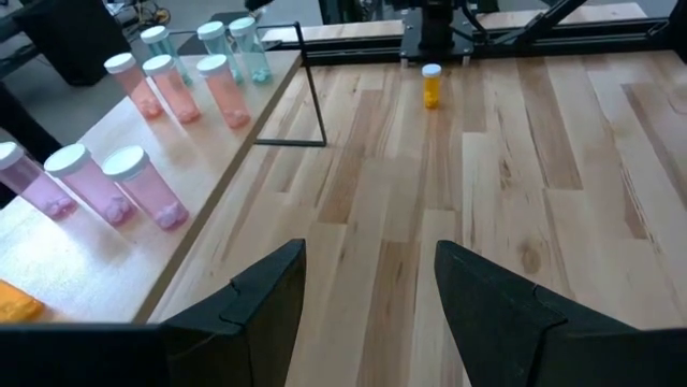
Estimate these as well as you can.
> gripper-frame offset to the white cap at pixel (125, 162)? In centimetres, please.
left: 14.4 cm; up: 0.3 cm; forward: 10.6 cm
